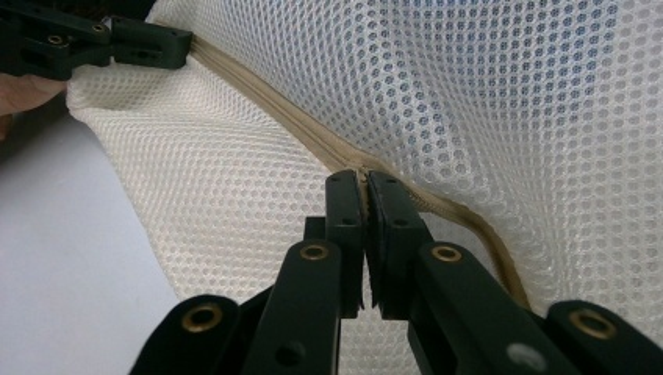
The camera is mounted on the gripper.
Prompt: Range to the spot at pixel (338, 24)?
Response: 12.9 centimetres.

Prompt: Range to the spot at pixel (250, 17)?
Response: 15.5 centimetres.

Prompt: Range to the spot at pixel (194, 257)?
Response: 14.2 centimetres.

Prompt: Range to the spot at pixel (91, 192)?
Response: 19.1 centimetres.

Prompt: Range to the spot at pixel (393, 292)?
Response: 7.8 centimetres.

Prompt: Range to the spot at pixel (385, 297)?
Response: 7.9 centimetres.

